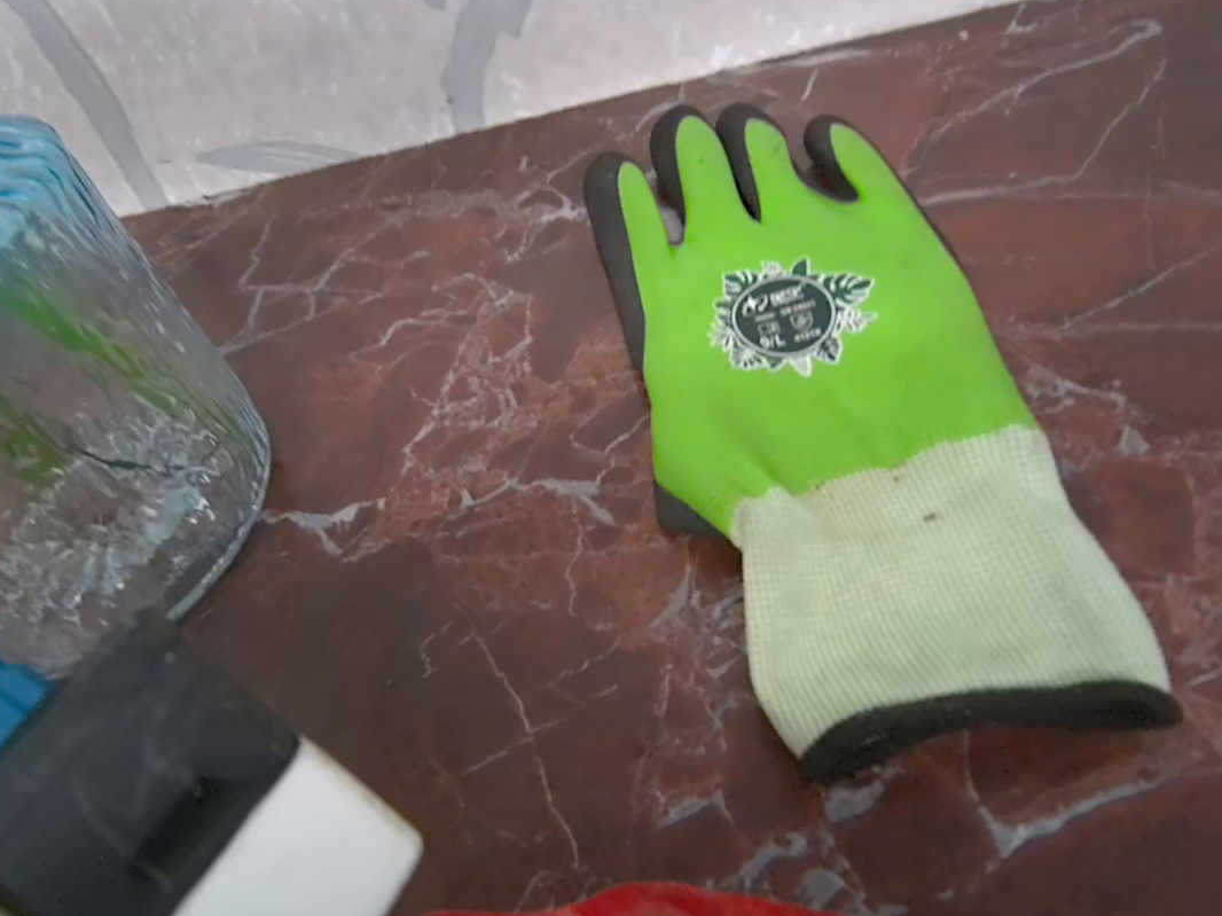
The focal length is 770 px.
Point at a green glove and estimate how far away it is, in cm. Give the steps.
Position in the image: (846, 433)
Edge pixels: (710, 530), (1006, 372)
Size in the image = √((1006 − 710)² + (530 − 372)²) = 336 px
Actual size ≈ 8.6 cm
Distance = focal length × actual size / size in the image = 770 × 8.6 / 336 = 19.7 cm
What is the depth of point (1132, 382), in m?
0.203
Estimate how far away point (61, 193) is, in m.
0.201
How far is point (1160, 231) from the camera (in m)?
0.228
